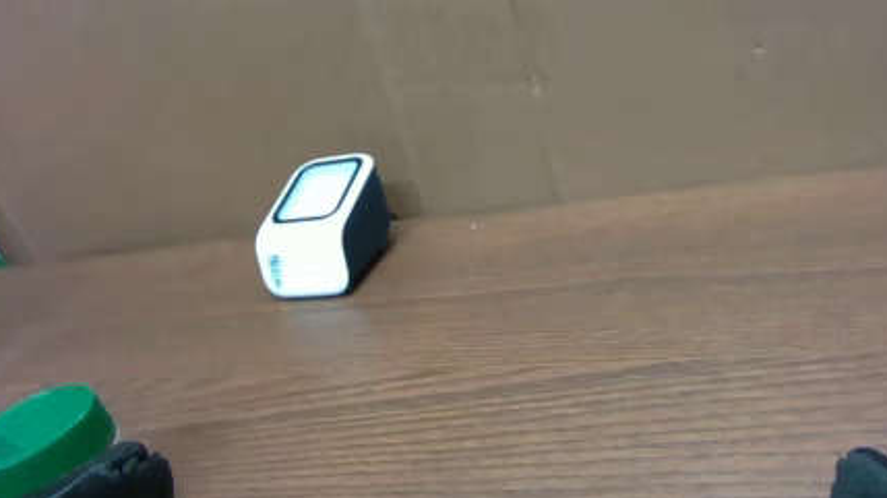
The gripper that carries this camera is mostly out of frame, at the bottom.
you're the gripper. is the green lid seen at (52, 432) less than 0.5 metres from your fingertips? yes
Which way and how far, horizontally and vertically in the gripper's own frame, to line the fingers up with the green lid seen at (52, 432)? 0.231 metres left, then 0.156 metres down
